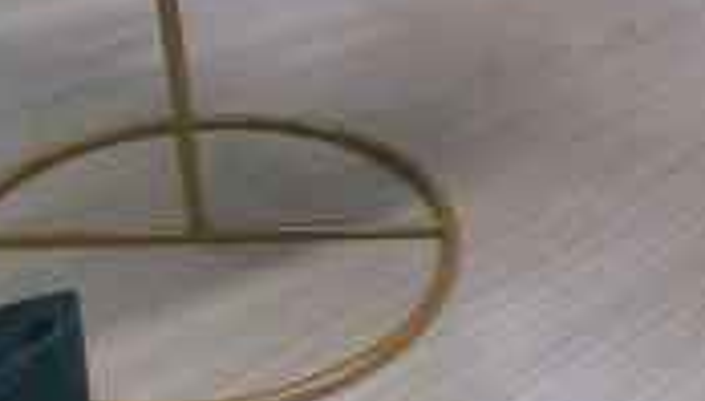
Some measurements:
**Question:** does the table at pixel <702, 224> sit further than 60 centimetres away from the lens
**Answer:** no

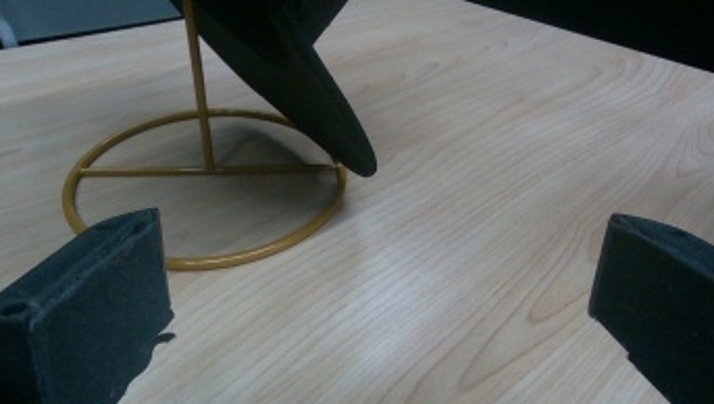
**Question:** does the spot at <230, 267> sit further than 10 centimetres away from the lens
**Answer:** yes

